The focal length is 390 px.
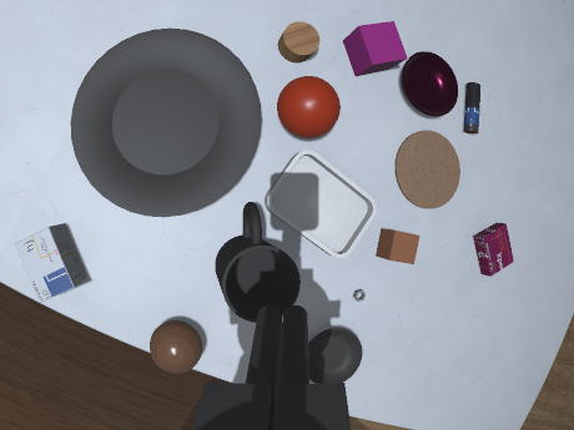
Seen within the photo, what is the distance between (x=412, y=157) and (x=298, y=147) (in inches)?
5.76

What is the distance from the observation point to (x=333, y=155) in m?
0.443

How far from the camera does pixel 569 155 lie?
21.70 inches

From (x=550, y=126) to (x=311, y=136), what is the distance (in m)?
0.444

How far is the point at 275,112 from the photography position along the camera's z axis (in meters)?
0.425

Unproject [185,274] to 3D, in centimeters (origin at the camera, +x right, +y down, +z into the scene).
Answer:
(-11.0, 6.4, 40.9)

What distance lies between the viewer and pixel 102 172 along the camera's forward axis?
0.371 metres

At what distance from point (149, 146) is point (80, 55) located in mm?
138

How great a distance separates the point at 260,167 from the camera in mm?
423

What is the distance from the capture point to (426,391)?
49.4cm

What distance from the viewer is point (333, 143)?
0.443 metres

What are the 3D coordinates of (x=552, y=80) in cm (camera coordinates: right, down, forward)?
(45.5, -23.9, 53.6)

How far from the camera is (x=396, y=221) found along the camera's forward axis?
46.7 centimetres

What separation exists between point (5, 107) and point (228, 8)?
0.281 metres

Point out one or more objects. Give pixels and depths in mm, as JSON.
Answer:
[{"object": "mug", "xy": [255, 271], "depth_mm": 423}, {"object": "plate", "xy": [166, 122], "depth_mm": 393}, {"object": "nut", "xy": [361, 297], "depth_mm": 457}, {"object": "bowl", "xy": [333, 355], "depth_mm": 451}, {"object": "tray", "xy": [321, 203], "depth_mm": 439}, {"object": "box", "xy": [51, 262], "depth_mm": 324}]
